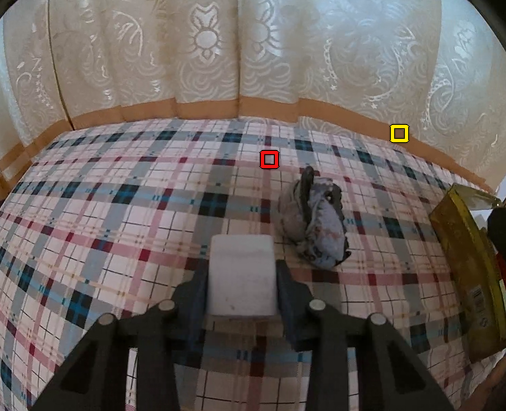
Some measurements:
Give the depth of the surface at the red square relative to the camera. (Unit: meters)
0.210 m
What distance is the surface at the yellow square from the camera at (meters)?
0.259 m
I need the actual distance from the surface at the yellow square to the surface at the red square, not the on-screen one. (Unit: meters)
0.238 m
